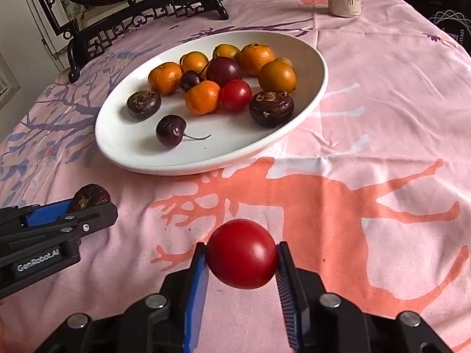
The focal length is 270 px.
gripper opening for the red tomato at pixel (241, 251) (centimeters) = 3.0
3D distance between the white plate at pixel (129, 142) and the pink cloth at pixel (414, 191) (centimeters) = 26.8
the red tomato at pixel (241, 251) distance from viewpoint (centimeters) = 10.7
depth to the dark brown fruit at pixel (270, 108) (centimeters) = 22.6
